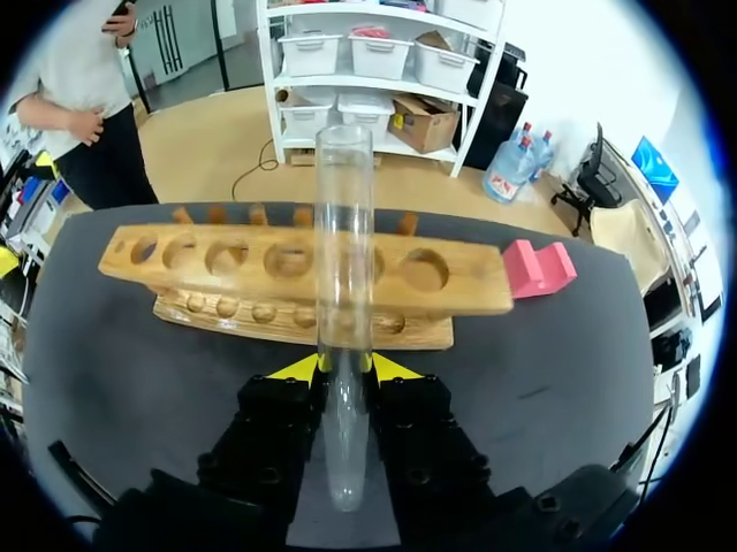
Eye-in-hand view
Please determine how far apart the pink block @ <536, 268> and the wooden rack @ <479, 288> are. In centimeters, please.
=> 12.0 cm.
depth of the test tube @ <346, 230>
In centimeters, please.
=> 9.2 cm.
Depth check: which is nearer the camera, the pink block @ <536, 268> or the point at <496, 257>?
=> The point at <496, 257>.
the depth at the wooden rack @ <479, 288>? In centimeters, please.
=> 9.9 cm.
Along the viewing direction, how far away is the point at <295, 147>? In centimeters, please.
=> 143.6 cm.
